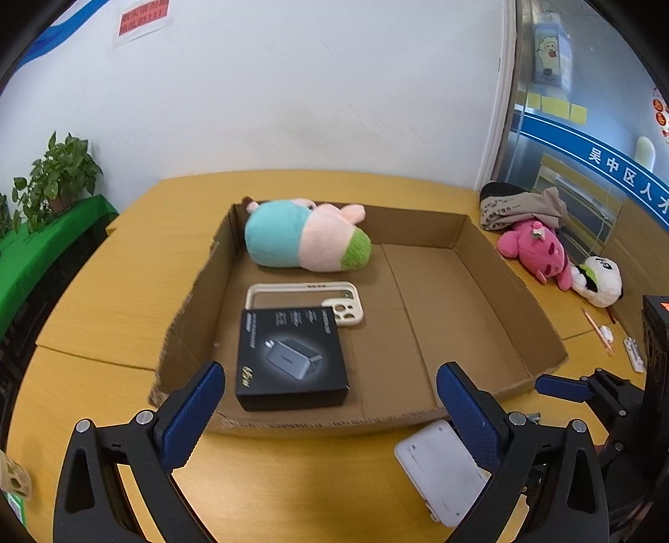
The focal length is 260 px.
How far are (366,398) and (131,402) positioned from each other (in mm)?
276

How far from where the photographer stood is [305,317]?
0.267m

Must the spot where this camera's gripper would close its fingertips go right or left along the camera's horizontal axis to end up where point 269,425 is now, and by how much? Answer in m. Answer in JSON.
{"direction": "left", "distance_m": 0.041}

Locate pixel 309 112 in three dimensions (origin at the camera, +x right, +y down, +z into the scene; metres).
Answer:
(-0.072, -0.599, 0.726)

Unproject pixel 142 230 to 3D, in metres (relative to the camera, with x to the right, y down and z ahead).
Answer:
(-0.455, -0.138, 0.486)

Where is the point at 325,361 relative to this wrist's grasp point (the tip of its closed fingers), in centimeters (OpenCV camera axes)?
(-0.5, 3.3, 10.0)

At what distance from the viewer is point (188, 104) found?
622 millimetres

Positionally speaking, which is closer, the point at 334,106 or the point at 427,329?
the point at 427,329

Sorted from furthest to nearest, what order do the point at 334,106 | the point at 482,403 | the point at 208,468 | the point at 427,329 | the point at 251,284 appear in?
1. the point at 334,106
2. the point at 251,284
3. the point at 427,329
4. the point at 208,468
5. the point at 482,403

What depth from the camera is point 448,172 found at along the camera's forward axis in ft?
3.008

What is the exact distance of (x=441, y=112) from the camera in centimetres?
74.2

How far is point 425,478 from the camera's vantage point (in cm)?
17.0

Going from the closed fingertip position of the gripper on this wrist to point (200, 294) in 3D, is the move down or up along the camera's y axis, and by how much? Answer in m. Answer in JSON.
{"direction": "up", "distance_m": 0.027}

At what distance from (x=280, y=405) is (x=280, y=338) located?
0.218 feet

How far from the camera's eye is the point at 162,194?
659 mm

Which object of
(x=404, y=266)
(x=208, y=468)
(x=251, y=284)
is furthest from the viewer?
(x=404, y=266)

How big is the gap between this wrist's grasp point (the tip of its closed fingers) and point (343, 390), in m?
0.103

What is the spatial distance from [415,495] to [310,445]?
11.9 cm

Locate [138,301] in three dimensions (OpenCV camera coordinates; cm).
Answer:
(-30.5, 2.2, 32.4)

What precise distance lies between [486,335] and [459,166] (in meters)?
0.869

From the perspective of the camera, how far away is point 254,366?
219 millimetres

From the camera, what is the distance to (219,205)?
23.18 inches

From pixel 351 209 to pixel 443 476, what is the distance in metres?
0.356

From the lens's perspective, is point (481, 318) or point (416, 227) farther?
point (416, 227)

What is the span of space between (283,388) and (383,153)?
0.907 m

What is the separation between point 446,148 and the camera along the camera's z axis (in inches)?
33.21

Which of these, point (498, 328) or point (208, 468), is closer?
point (208, 468)
